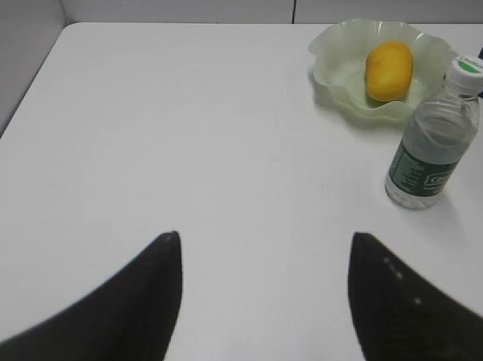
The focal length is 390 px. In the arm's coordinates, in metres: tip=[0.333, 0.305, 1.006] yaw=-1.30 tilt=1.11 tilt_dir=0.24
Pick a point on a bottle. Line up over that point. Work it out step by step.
Bottle: pixel (430, 154)
Where the gripper would land: below the image
Offset right in the image ≈ 0.171 m
Offset up in the image ≈ 0.192 m
Image right, in the arm's axes = (cos(yaw), sin(yaw)) = (cos(-1.30), sin(-1.30)) = (0.267, -0.964)
Image up, in the arm's axes = (-sin(yaw), cos(yaw)) = (0.964, 0.267)
Move = offset right × image right + offset up × image up = 0.171 × (0.267, -0.964) + 0.192 × (0.964, 0.267) = (0.231, -0.114) m
New position = tip + move = (0.333, 0.305) + (0.231, -0.114) = (0.564, 0.191) m
Length of the move = √(0.231² + (-0.114)²) = 0.258 m
Lined up already (within 0.02 m)? 0.258 ≥ 0.02, so no
